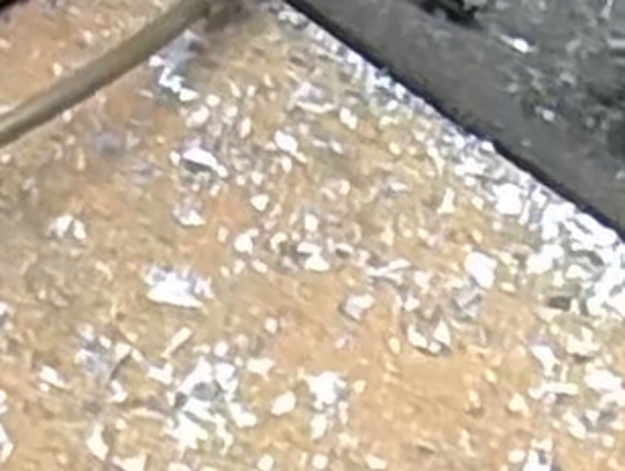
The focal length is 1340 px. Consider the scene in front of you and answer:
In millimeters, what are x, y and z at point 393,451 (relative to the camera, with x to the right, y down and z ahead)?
(23, 61, 385)

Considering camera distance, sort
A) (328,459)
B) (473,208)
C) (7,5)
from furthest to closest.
1. (7,5)
2. (473,208)
3. (328,459)

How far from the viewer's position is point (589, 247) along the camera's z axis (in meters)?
0.42

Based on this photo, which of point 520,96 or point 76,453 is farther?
point 520,96

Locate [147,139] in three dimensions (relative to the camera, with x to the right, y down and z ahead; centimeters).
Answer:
(-5.6, -3.3, 45.9)

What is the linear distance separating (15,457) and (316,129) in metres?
0.15

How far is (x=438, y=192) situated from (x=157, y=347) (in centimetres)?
10.4

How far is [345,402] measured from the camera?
39.5cm

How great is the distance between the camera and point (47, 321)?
0.42 metres

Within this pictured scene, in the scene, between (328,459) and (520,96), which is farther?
(520,96)

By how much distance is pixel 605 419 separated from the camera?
1.268 ft

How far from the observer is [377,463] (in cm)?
38.3

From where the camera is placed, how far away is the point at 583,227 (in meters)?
0.42

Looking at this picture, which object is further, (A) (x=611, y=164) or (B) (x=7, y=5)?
(B) (x=7, y=5)

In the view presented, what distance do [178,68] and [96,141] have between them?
0.135ft

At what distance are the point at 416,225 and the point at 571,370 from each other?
7.0cm

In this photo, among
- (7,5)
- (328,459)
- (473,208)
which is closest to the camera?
(328,459)

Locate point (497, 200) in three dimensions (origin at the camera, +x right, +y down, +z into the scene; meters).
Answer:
(0.060, -0.011, 0.433)

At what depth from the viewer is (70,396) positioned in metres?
0.40

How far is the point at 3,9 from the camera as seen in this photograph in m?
0.49

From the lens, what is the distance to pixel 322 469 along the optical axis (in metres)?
0.38

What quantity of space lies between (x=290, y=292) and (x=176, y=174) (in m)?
0.06

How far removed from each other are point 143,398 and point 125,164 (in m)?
0.09
